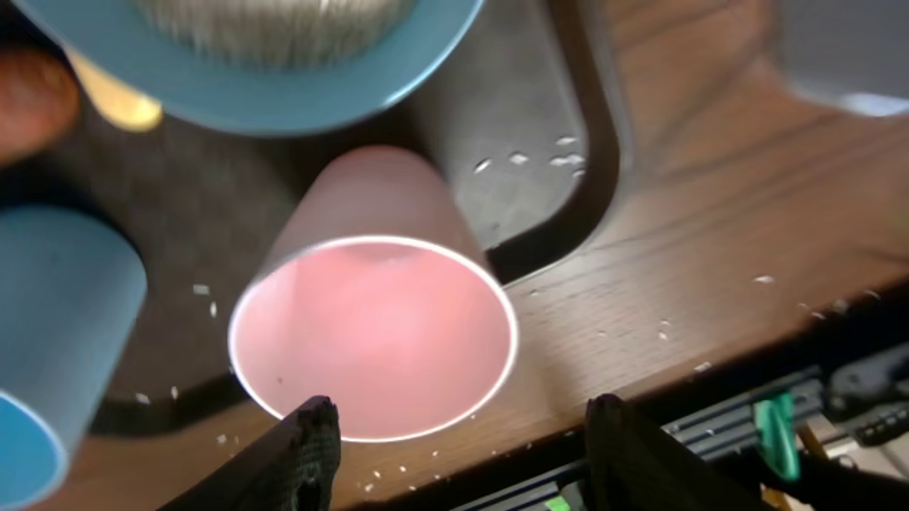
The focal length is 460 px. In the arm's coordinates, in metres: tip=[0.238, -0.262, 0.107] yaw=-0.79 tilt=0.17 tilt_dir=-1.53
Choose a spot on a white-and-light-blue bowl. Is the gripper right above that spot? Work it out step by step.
White-and-light-blue bowl: pixel (229, 97)
Spot straight below the gripper: (421, 190)
Error right in the picture ≈ -0.053 m
Error up in the picture ≈ 0.049 m
Picture right, in the arm's axes = (cos(yaw), sin(yaw)) = (cos(-0.79), sin(-0.79)) = (0.704, -0.710)
Picture up, in the arm's axes = (-sin(yaw), cos(yaw)) = (0.710, 0.704)
Move = error right · picture right + error up · picture up = -0.053 · (0.704, -0.710) + 0.049 · (0.710, 0.704) = (-0.003, 0.072) m
Goal = tip + move = (0.238, -0.262) + (-0.003, 0.072) = (0.235, -0.190) m
Distance to move = √((-0.003)² + 0.072²) = 0.072 m
Lined up (within 0.02 m)? 0.072 ≥ 0.02, so no
